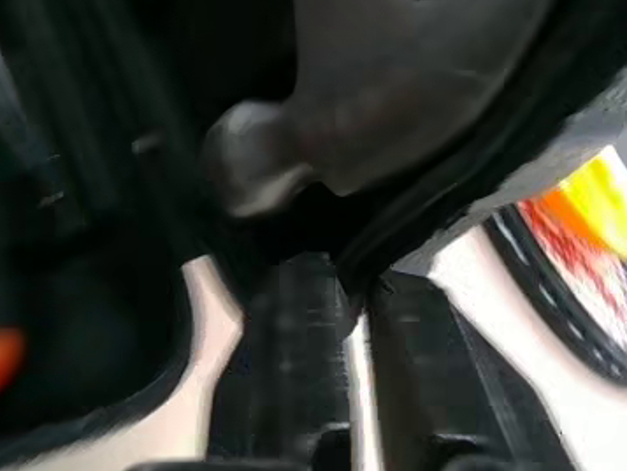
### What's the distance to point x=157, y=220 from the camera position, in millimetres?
134 millimetres

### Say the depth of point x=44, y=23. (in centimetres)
14.2 centimetres

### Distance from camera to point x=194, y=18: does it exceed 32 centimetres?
no

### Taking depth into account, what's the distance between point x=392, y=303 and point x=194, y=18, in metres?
0.070 metres

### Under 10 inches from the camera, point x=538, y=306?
no

